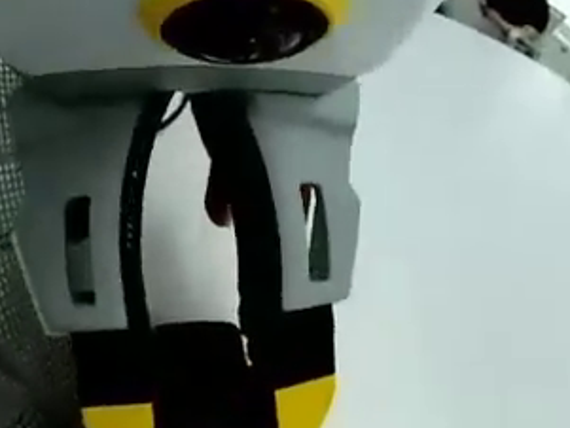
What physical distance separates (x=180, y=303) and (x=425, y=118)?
285mm

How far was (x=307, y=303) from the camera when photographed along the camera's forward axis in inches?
4.50

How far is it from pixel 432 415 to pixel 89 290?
0.520 feet

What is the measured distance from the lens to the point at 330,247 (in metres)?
0.11

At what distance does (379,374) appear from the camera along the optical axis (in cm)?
17.0

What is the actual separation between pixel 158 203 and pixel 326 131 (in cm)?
12.8

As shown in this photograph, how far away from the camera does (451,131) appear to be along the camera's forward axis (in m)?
0.35

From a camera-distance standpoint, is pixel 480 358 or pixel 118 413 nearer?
pixel 118 413

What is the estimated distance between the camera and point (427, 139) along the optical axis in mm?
323

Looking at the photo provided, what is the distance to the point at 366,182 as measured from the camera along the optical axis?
257 millimetres

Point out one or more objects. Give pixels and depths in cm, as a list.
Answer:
- remote control [209, 391]: 13.7 cm

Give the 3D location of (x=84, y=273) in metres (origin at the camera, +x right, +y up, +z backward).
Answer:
(-0.053, -0.015, -0.096)

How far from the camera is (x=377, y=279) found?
206mm

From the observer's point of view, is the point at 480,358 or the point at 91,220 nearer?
the point at 91,220

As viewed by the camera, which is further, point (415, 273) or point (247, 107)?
point (415, 273)

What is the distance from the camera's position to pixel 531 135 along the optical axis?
43.0 centimetres

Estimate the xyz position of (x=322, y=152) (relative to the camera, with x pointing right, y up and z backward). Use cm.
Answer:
(1.0, 1.6, -10.3)

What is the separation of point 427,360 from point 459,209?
0.424 ft
